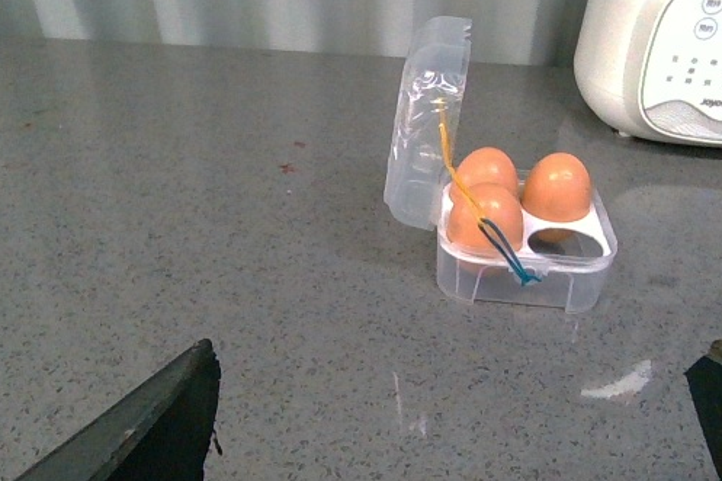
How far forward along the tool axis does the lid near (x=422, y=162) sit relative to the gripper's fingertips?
8.8 in
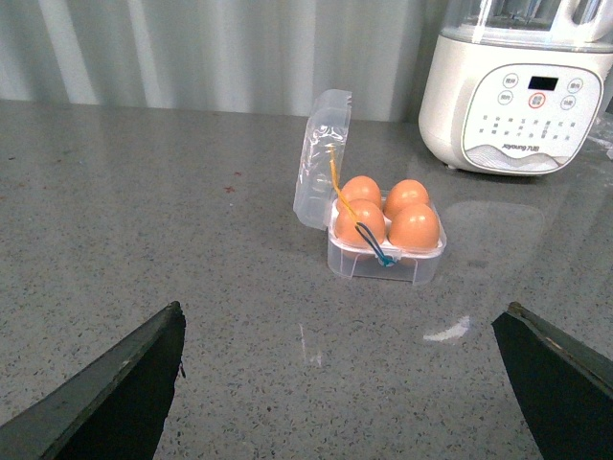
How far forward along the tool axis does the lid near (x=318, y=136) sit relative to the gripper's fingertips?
9.4 in
